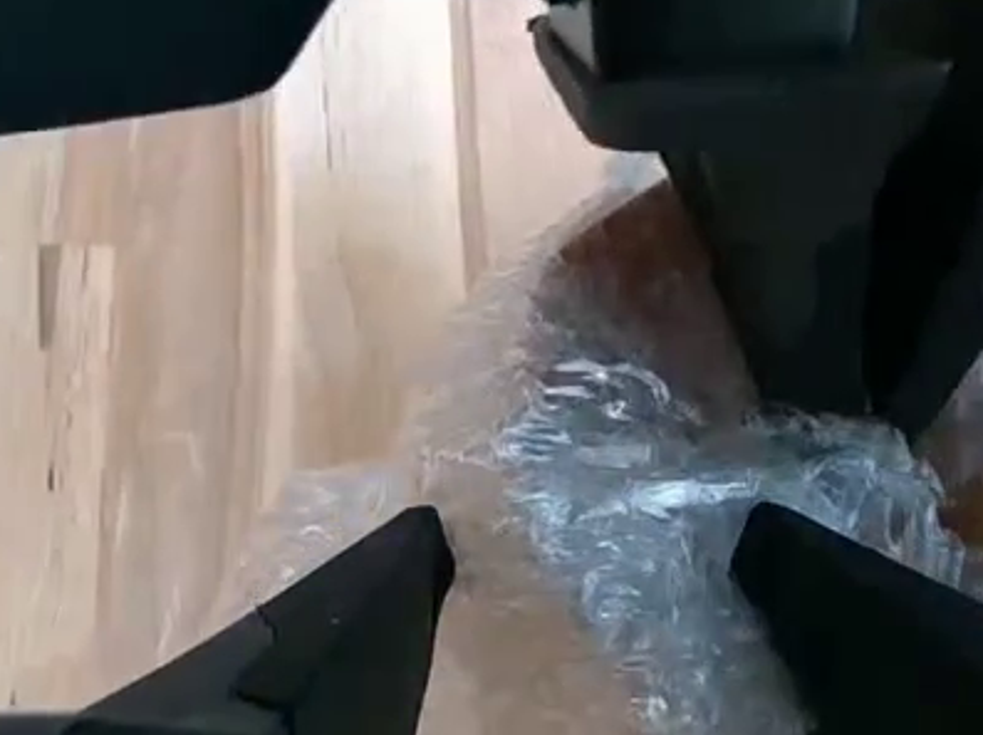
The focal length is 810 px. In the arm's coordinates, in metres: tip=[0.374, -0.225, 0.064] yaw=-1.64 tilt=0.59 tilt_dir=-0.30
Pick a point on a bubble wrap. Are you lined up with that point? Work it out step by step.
Bubble wrap: at (612, 731)
Going straight down, the gripper lands at: (603, 544)
Error right in the picture ≈ 0.000 m
Error up in the picture ≈ -0.023 m
Picture right, in the arm's axes = (cos(yaw), sin(yaw)) = (cos(-1.64), sin(-1.64)) = (-0.069, -0.998)
Picture up, in the arm's axes = (-sin(yaw), cos(yaw)) = (0.998, -0.069)
Move = error right × picture right + error up × picture up = 0.000 × (-0.069, -0.998) + (-0.023) × (0.998, -0.069) = (-0.023, 0.002) m
Target = tip + move = (0.374, -0.225) + (-0.023, 0.002) = (0.351, -0.223) m
Length of the move = √((-0.023)² + 0.002²) = 0.023 m
Lined up (within 0.02 m)? 0.023 ≥ 0.02, so no
